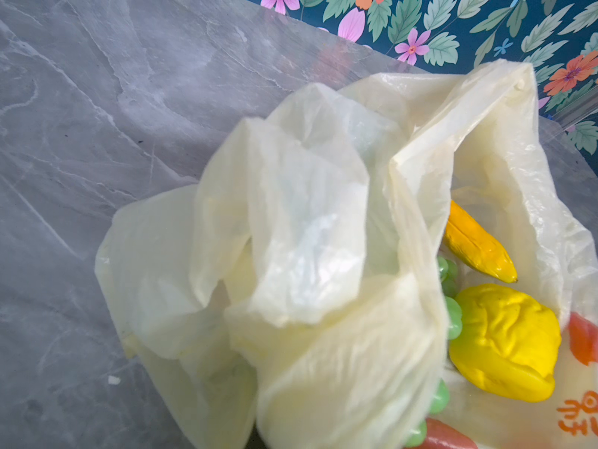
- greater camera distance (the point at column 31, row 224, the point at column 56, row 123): the point at column 56, row 123
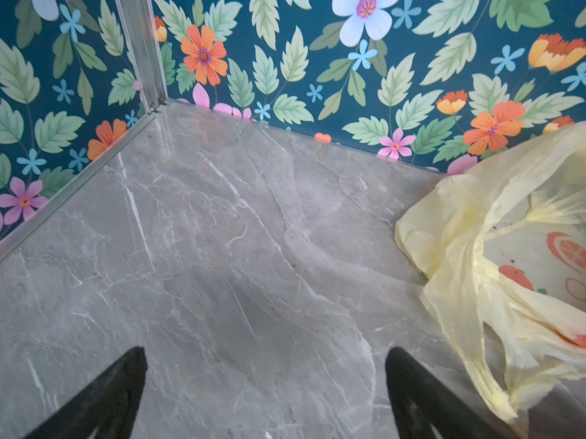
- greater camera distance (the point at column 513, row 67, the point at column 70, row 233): the point at column 513, row 67
